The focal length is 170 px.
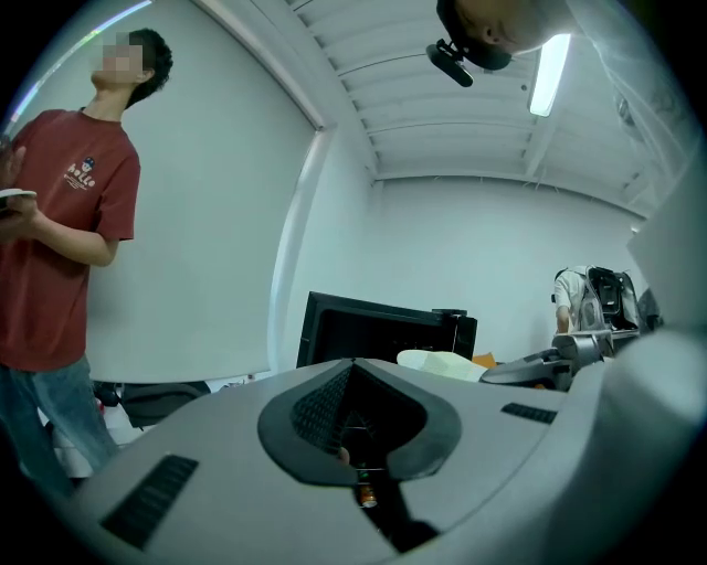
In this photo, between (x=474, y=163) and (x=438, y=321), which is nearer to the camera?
(x=438, y=321)

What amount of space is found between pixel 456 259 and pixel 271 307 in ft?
5.72

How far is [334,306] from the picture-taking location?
1.188 ft

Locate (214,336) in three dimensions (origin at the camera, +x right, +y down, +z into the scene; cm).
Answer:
(-69.4, 28.0, 68.3)

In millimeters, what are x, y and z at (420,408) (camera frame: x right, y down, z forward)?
(27, 52, 55)

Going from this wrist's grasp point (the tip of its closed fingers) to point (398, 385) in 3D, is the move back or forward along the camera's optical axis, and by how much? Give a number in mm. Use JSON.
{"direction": "back", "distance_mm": 39}

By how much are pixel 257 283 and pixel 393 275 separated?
1333mm

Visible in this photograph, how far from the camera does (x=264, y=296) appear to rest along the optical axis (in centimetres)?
97.8

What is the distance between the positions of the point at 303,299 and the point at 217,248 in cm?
59.0

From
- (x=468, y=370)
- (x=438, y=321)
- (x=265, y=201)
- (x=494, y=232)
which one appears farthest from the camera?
(x=494, y=232)

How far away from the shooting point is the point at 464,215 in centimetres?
160.3

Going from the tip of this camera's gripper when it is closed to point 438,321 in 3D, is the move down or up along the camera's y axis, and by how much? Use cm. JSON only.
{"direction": "down", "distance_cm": 4.7}

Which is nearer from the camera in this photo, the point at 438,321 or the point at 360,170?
the point at 438,321

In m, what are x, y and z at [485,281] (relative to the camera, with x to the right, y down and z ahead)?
(1.333, 0.011, 1.420)

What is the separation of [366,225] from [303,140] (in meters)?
1.15

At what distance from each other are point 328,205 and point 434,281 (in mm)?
1253

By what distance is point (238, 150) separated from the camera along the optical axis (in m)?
0.68

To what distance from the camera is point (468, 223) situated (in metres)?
1.57

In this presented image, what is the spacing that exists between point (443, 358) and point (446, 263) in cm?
169.7

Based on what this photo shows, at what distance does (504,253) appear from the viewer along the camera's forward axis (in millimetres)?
1379

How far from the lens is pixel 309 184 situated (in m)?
1.11

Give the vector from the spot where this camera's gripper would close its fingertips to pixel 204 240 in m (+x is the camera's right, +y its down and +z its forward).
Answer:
(-0.712, -0.249, 0.525)

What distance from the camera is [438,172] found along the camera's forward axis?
1716 mm

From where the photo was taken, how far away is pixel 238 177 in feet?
2.40

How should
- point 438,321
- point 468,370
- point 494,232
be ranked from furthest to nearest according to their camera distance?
point 494,232 → point 438,321 → point 468,370

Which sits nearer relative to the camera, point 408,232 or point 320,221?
point 320,221

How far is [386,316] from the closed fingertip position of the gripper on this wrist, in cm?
26.8
